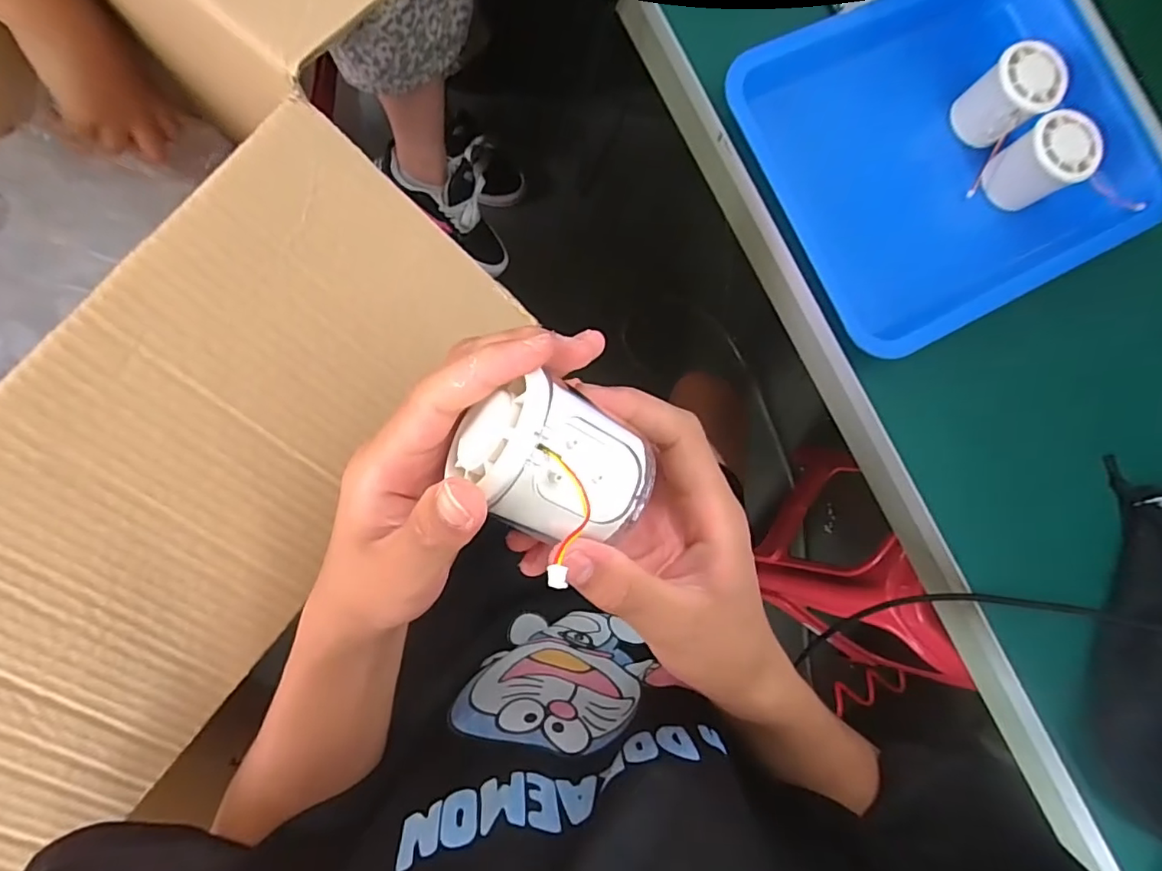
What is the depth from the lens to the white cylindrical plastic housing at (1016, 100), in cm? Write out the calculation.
Edges: (950, 128), (1064, 60)
Actual size across the line of sight ≈ 11.0 cm
Size in pixels = √((1064 − 950)² + (128 − 60)²) = 133 px
Focal length ≈ 560 px
Depth = focal length × actual size ÷ size in pixels = 560 × 11.0 ÷ 133 = 46.3 cm
